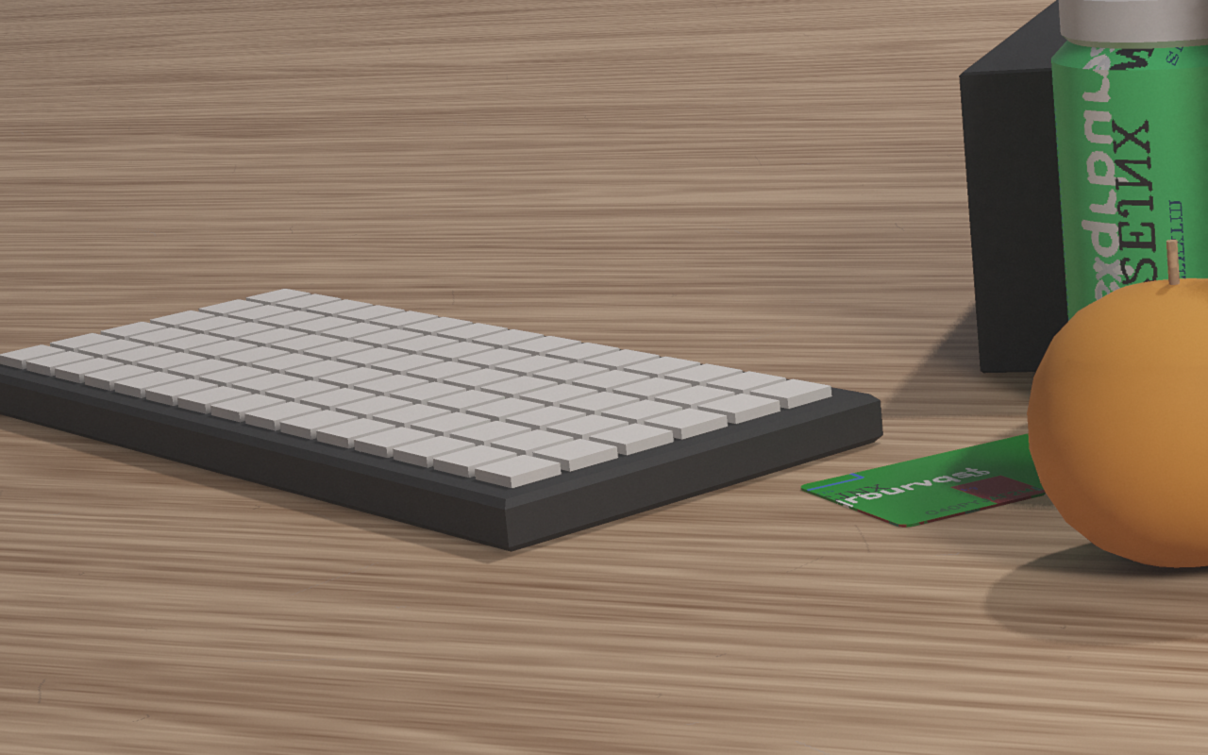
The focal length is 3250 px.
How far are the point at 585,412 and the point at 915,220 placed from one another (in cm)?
35.3

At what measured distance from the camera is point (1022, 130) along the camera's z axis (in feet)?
3.12

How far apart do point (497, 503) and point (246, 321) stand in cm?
27.0

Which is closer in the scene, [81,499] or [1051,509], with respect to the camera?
[1051,509]

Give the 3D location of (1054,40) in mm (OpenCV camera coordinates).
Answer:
(139, -104, 1002)

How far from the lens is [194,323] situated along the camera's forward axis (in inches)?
42.39

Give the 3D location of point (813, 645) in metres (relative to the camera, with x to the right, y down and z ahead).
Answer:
(0.047, 0.060, 0.731)

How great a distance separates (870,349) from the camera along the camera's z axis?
101.8cm

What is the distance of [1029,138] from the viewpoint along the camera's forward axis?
0.95 m

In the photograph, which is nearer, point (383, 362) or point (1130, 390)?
point (1130, 390)

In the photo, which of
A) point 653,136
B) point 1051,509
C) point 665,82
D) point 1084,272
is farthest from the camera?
point 665,82

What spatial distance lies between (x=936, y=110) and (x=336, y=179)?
10.87 inches

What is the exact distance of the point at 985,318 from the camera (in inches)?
38.08

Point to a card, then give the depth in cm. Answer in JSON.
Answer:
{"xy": [938, 484], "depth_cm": 85.1}

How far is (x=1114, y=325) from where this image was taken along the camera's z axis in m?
0.74

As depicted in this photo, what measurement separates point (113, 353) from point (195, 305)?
157 millimetres

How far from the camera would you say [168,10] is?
2282 mm

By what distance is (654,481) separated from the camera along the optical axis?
0.85 meters
